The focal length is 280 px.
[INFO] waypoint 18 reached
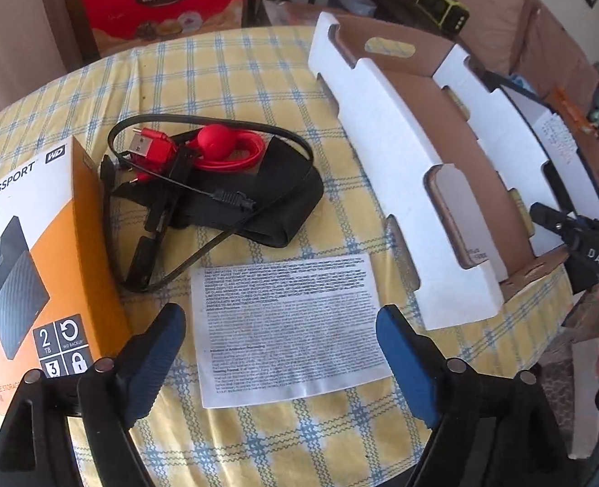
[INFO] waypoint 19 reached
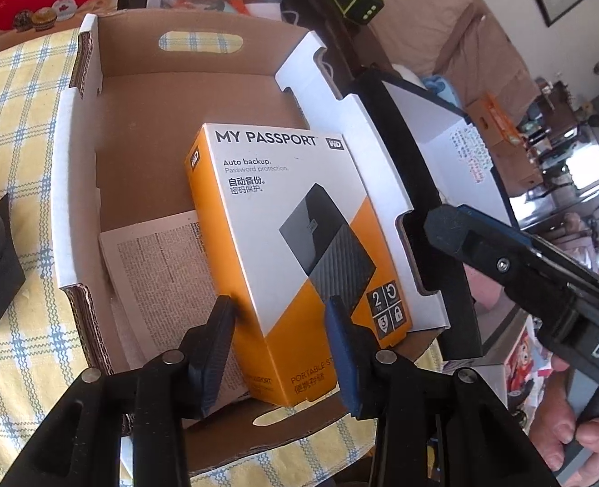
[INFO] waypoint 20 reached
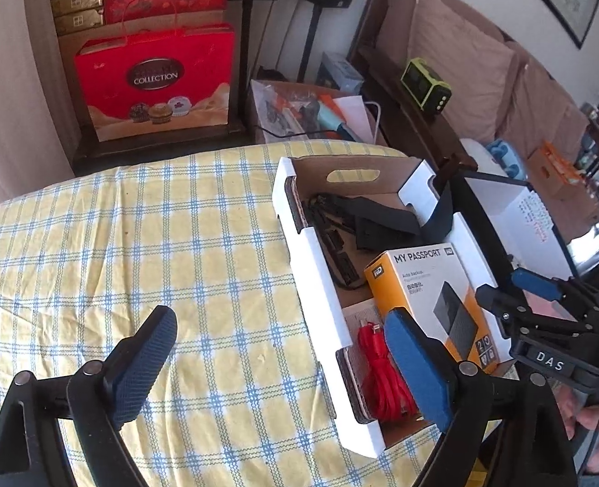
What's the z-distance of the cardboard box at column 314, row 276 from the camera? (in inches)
7.9 in

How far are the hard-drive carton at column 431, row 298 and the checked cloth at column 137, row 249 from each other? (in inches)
10.6 in

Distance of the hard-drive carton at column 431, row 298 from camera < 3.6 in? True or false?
False

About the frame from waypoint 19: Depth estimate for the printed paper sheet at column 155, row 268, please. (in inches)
5.0 in

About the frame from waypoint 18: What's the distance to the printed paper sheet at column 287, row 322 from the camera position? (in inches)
5.8 in

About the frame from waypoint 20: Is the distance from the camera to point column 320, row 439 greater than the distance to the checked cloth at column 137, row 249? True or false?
False

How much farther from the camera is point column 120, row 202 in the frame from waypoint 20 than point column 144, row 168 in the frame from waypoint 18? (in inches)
4.4 in

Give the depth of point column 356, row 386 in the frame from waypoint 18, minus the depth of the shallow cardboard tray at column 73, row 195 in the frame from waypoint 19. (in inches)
2.4 in

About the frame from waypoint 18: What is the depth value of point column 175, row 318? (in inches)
3.8 in

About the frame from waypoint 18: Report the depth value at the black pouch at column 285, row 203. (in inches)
6.1 in

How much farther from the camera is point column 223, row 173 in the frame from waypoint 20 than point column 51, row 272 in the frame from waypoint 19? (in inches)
7.6 in

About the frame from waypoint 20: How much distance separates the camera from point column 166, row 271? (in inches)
9.1 in

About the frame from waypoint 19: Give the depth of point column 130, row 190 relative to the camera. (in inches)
5.6 in

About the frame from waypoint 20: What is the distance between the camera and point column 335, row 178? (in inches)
11.7 in

